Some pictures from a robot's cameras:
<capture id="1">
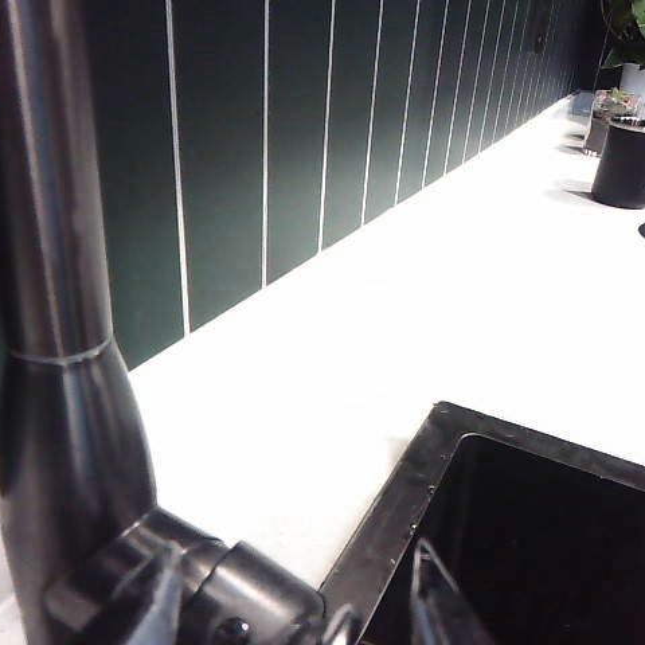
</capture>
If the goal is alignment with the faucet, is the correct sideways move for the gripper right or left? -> left
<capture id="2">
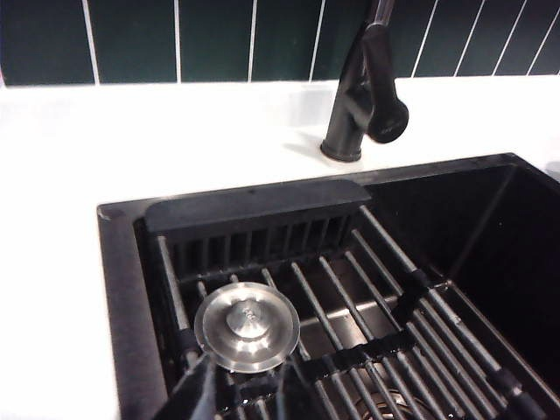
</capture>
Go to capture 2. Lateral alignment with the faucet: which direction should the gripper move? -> right
